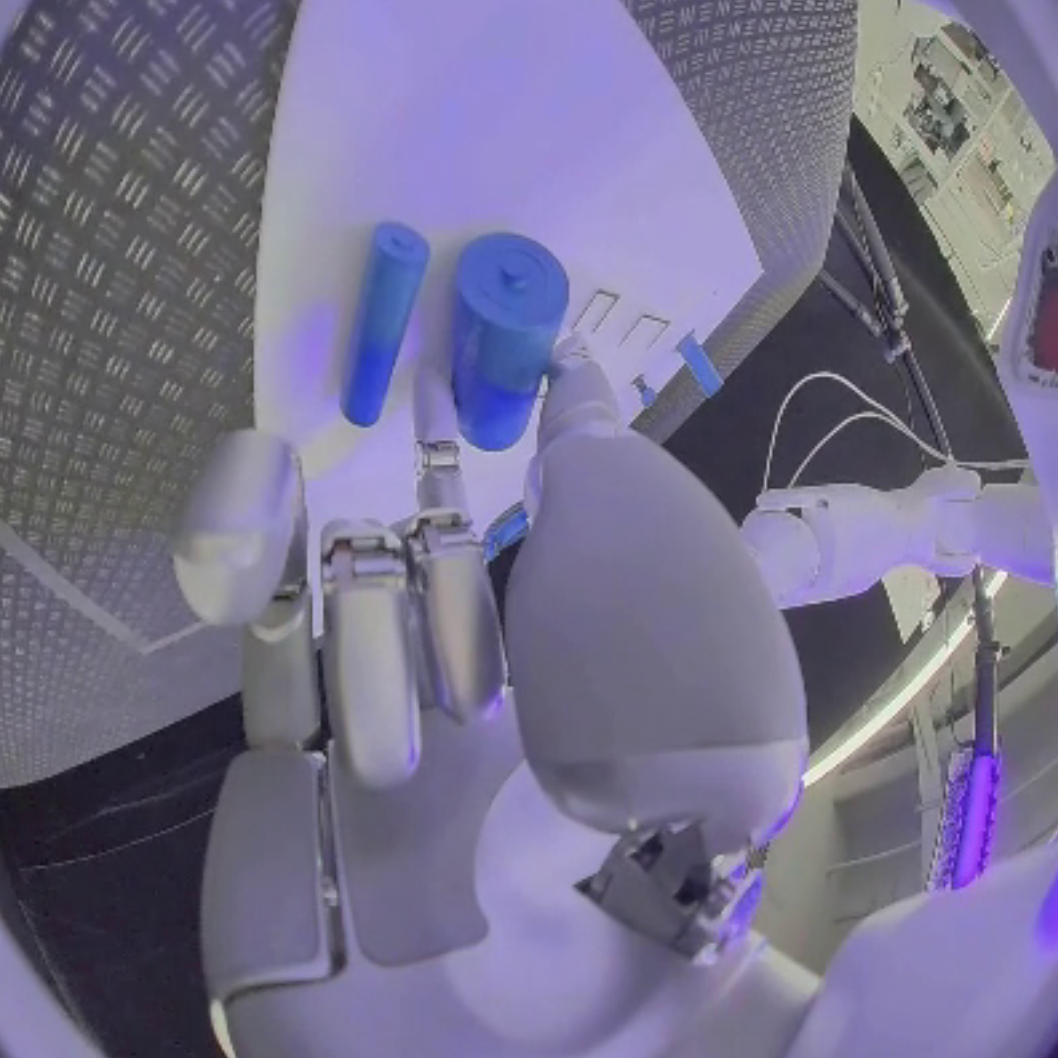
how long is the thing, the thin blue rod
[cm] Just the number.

5.3

